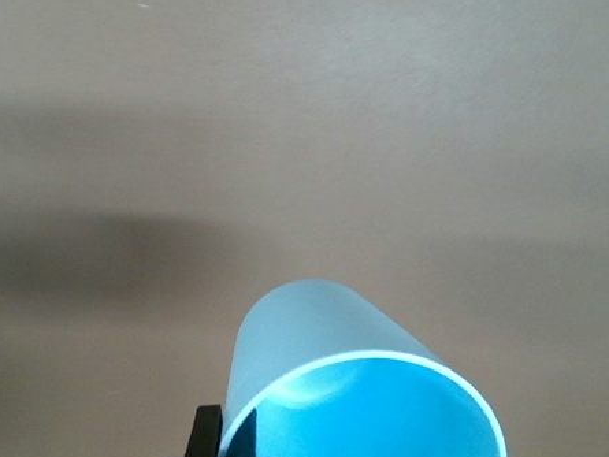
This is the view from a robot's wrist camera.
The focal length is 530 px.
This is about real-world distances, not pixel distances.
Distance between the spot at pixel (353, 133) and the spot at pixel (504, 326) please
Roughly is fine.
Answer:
19 centimeters
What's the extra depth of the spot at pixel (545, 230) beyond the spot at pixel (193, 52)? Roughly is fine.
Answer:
7 centimeters
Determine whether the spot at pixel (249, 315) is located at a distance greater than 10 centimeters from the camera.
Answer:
yep
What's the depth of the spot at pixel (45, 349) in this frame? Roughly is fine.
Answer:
36 centimeters
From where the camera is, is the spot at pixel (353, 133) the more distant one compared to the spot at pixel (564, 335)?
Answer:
nope
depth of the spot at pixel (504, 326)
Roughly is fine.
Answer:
41 centimeters
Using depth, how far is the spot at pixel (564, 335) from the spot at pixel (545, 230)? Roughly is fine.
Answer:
9 centimeters
